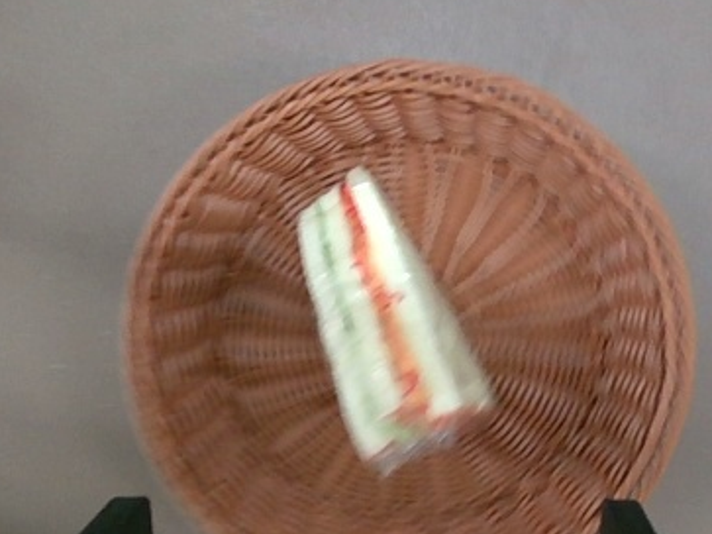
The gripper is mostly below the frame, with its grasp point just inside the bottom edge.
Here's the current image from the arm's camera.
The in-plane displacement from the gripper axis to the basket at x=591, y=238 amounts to 97 mm to the right and 26 mm up.
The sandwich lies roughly 179 mm from the fingertips.
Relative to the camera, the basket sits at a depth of 415 mm.
